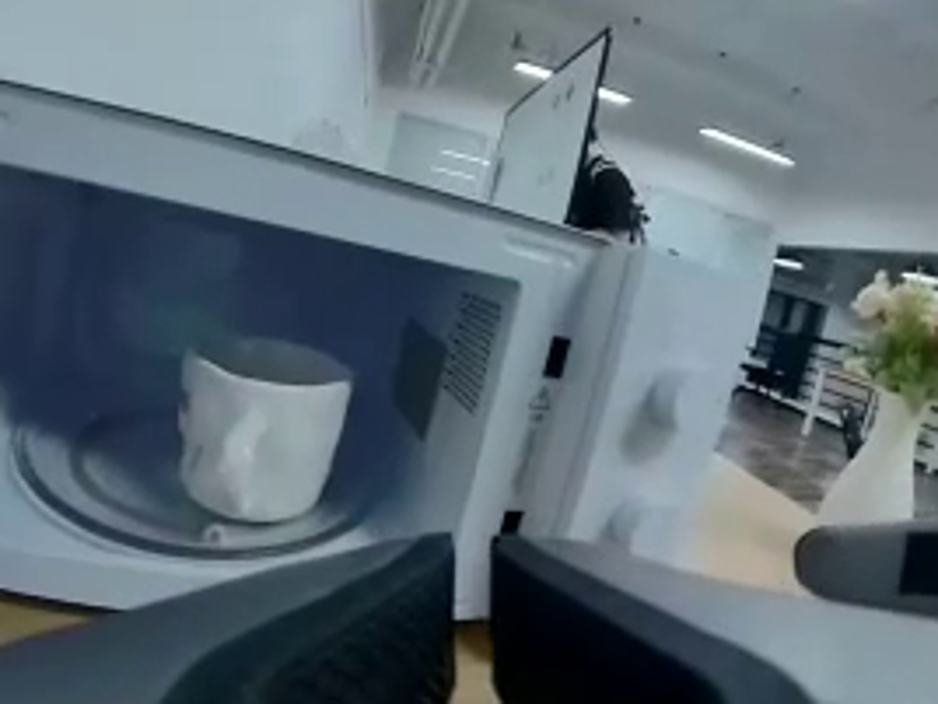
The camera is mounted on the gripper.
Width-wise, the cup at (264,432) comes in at 0.090 metres.
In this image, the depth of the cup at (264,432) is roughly 0.262 metres.
